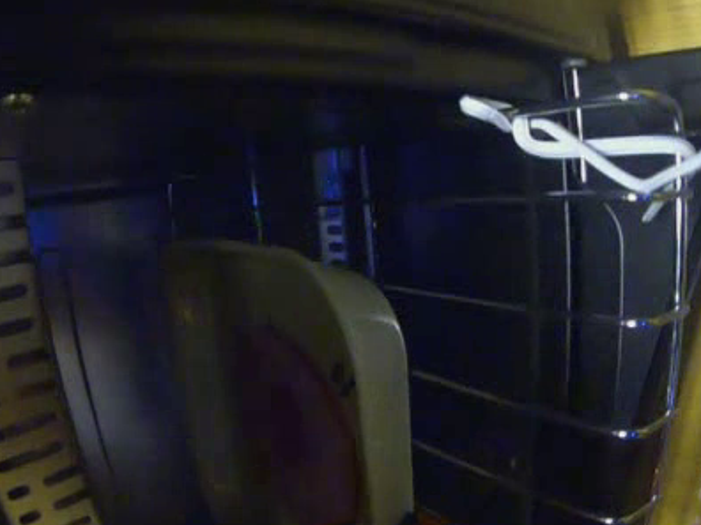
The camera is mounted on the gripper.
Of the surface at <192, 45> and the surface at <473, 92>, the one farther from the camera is the surface at <473, 92>.
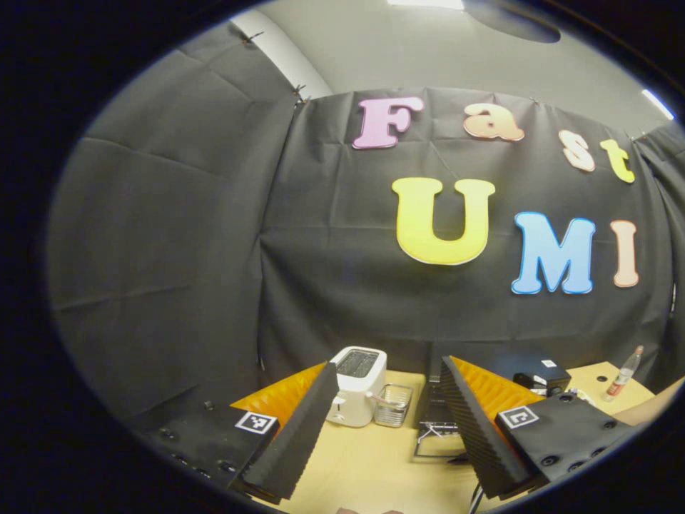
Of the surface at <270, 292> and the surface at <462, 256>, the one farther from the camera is the surface at <270, 292>.
